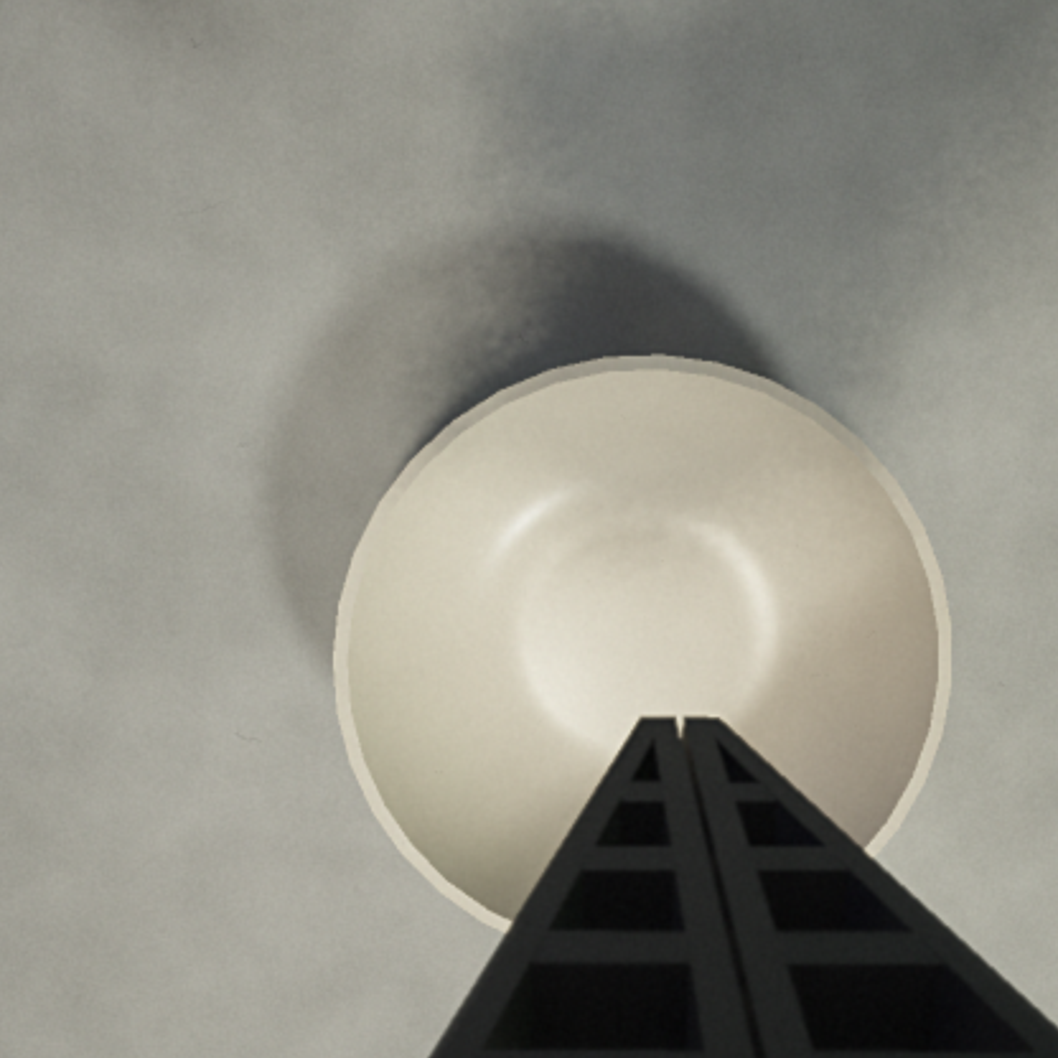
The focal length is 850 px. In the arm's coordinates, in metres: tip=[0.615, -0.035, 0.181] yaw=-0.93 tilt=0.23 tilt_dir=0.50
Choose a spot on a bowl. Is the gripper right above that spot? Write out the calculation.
Bowl: at (629, 606)
Going straight down, the gripper lands at: (613, 602)
Error right in the image ≈ 0.003 m
Error up in the image ≈ -0.001 m
Image right, in the arm's axes = (cos(yaw), sin(yaw)) = (cos(-0.93), sin(-0.93)) = (0.598, -0.802)
Image up, in the arm's axes = (-sin(yaw), cos(yaw)) = (0.802, 0.598)
Move = error right × image right + error up × image up = 0.003 × (0.598, -0.802) + (-0.001) × (0.802, 0.598) = (0.001, -0.003) m
Goal = tip + move = (0.615, -0.035) + (0.001, -0.003) = (0.616, -0.038) m
Distance to move = √(0.001² + (-0.003)²) = 0.003 m
Lined up (within 0.02 m)? 0.003 < 0.02, so yes
